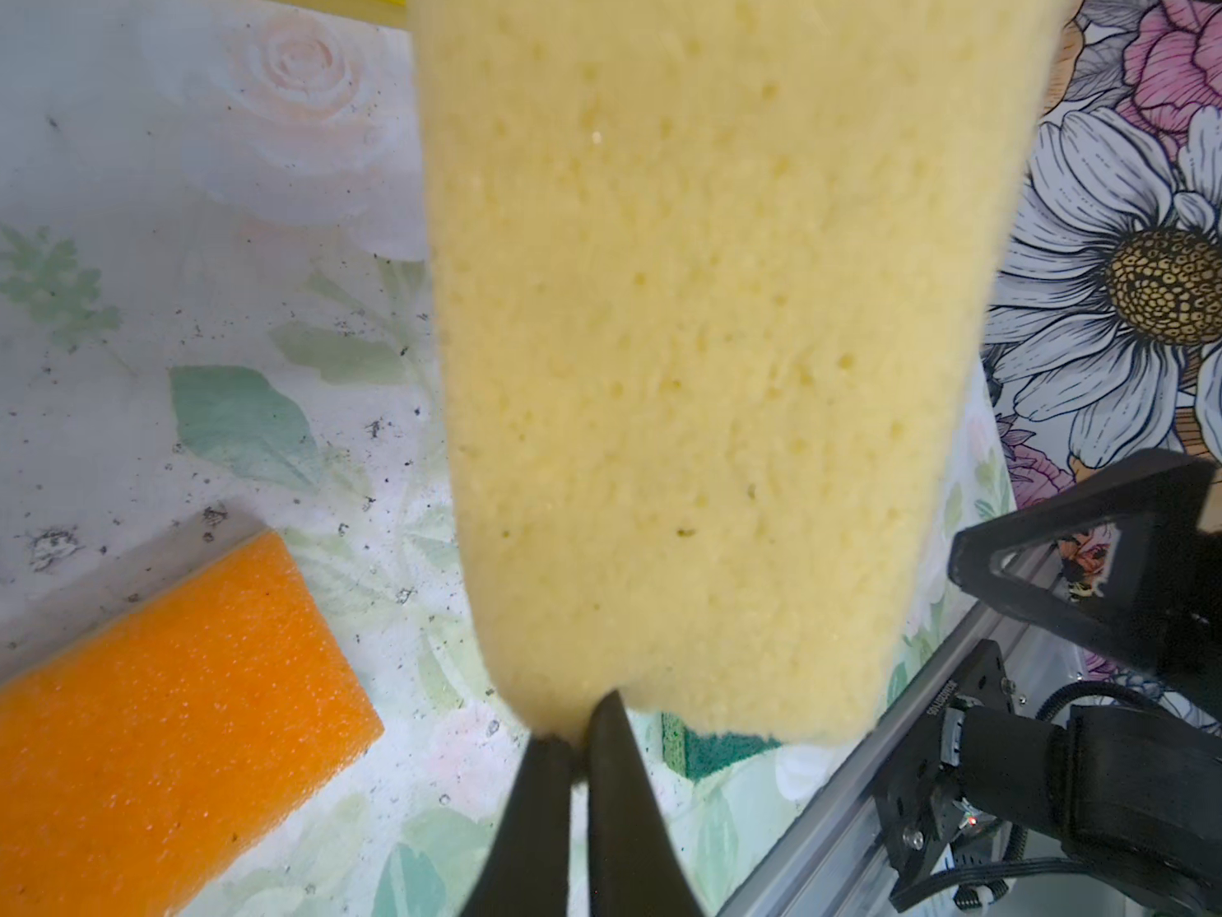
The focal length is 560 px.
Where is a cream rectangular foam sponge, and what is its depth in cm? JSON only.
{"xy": [727, 126], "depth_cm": 5.4}
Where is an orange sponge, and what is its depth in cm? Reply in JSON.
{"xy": [95, 784], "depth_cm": 13.7}
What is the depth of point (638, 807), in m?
0.07
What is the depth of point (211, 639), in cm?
15.4
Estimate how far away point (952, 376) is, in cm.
6.6
